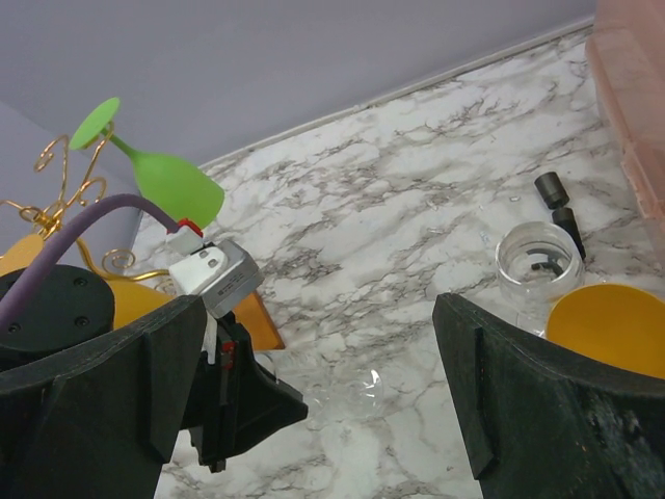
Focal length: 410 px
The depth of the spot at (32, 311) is 18.8 centimeters.
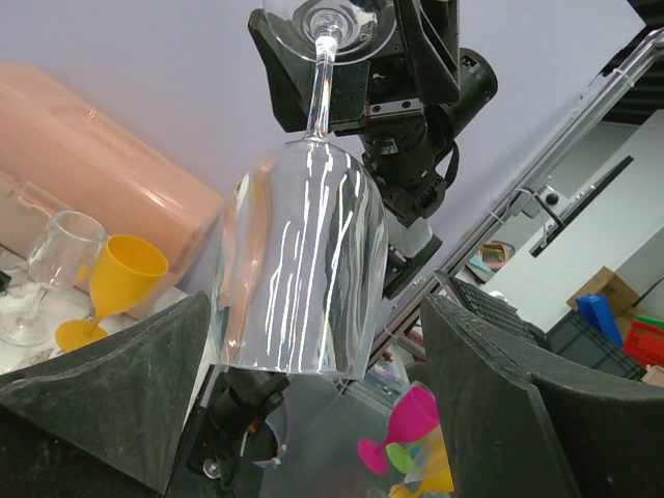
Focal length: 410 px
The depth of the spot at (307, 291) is 13.1 centimeters.
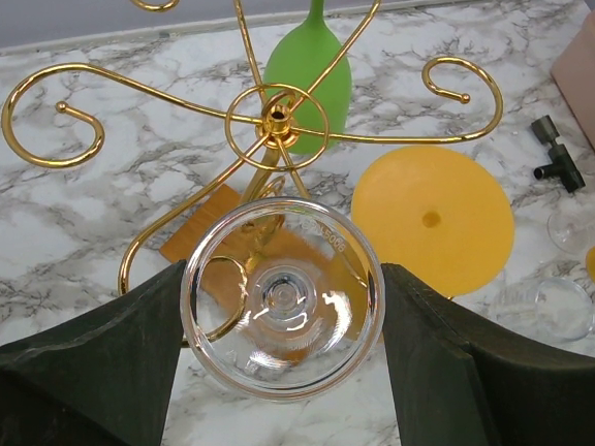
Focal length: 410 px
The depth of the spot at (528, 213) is 59.7 centimeters.
